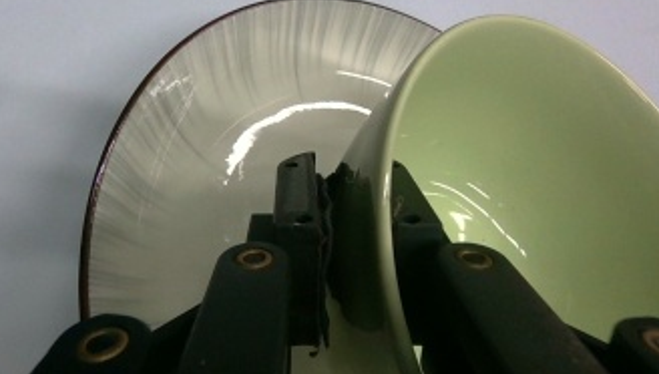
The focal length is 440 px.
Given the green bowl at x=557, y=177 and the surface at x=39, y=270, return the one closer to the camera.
The surface at x=39, y=270 is in front.
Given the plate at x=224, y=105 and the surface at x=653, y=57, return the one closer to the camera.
The plate at x=224, y=105 is in front.
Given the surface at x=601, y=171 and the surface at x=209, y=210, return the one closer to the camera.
The surface at x=209, y=210 is in front.
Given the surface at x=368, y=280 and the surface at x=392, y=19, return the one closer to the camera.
The surface at x=368, y=280 is in front.
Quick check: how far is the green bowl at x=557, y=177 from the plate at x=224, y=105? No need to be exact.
I'd say 0.13 m.
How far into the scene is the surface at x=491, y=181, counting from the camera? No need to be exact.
0.19 m, roughly.
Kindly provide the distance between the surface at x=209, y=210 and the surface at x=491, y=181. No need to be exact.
Looks like 0.12 m.
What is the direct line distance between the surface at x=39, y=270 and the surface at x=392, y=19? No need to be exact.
They're about 0.14 m apart.
